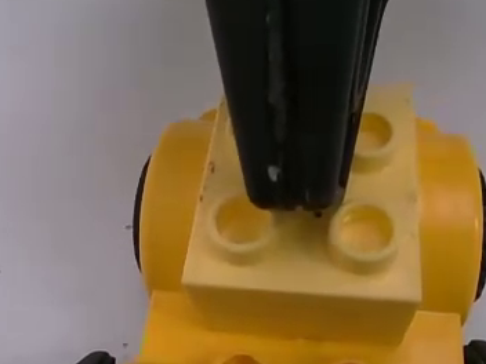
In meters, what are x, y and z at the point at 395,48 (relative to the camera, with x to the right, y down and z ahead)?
(0.042, -0.036, 0.144)

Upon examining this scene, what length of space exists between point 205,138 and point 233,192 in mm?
22

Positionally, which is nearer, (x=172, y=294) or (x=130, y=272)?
(x=172, y=294)

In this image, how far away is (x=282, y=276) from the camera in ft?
0.23

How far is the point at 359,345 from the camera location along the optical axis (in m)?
0.08

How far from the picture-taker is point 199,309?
8.0 cm

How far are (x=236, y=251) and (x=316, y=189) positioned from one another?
0.02 meters

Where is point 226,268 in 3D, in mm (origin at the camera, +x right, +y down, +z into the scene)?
(-2, 12, 73)

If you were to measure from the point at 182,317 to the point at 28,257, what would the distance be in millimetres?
51

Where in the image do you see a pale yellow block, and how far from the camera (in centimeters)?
(306, 276), 7.1 centimeters

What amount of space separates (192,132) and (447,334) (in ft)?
0.18

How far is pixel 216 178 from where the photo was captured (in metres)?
0.08

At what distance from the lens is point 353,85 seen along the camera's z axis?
2.35 inches

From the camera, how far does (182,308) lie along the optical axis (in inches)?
3.53

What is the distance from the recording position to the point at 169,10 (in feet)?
0.53

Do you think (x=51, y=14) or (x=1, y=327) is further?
(x=51, y=14)

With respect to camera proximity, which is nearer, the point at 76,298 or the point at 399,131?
the point at 399,131

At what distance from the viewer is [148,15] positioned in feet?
0.53
